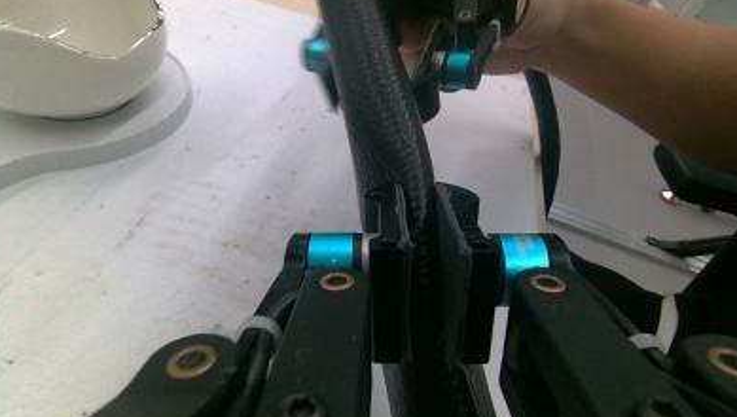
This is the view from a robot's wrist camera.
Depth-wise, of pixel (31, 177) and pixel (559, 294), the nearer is pixel (559, 294).
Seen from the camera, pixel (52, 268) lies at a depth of 22.9 cm.
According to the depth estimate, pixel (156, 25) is 28.6 cm from the camera.
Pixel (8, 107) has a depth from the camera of 26.1 cm.
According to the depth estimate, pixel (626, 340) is 5.7 cm from the camera.
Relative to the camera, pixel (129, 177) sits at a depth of 28.2 cm.
